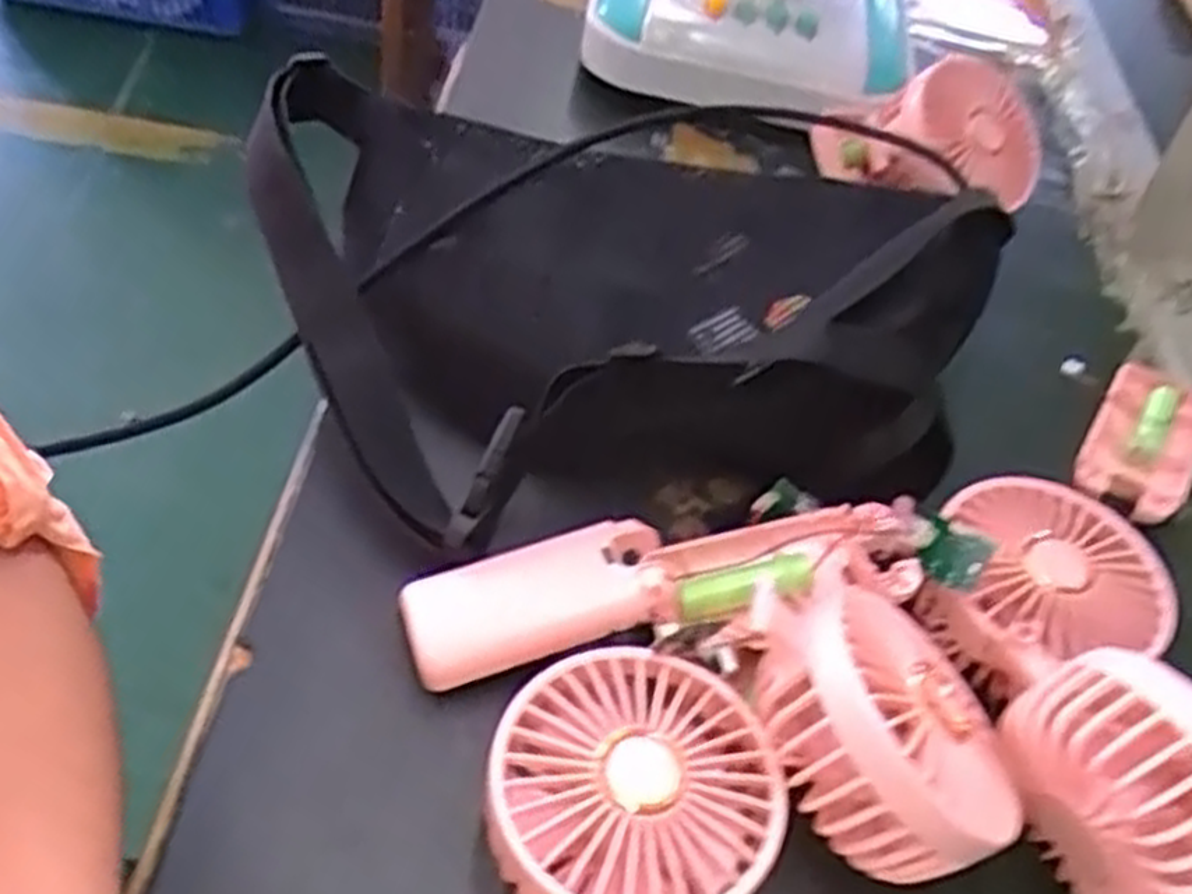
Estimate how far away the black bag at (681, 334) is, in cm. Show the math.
Edge pixels: (250, 156), (986, 306)
Actual size: about 31.2 cm
Size in pixels = sqrt((986 - 250)^2 + (306 - 156)^2) = 751 px
Focal length: about 1110 px
Distance from the camera = focal length * actual size / size in pixels = 1110 * 31.2 / 751 = 46.1 cm
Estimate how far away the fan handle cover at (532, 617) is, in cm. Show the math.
Edge pixels: (408, 645), (660, 568)
Actual size: about 9.3 cm
Size in pixels = sqrt((660 - 408)^2 + (645 - 568)^2) = 264 px
Distance from the camera = focal length * actual size / size in pixels = 1110 * 9.3 / 264 = 39.1 cm
